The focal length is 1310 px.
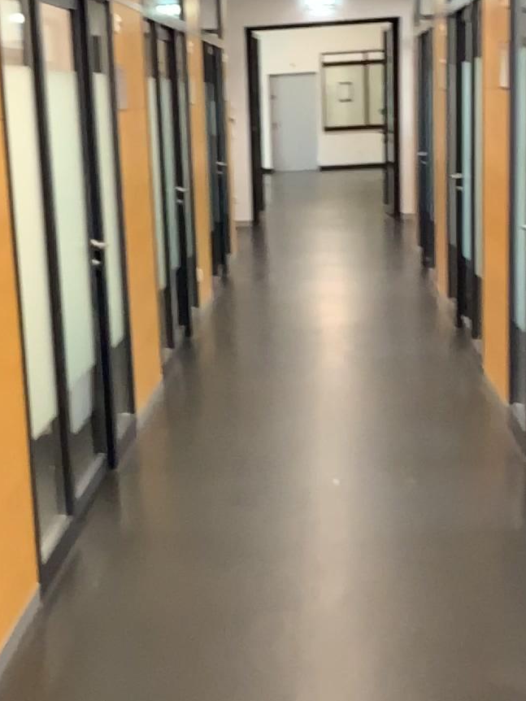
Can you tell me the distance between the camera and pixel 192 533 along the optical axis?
4.92 meters

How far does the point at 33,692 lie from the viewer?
11.9ft

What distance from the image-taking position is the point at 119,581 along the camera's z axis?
4.46 meters

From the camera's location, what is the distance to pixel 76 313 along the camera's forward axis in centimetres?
484

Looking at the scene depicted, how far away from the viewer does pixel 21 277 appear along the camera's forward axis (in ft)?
14.0

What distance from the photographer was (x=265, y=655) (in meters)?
3.81
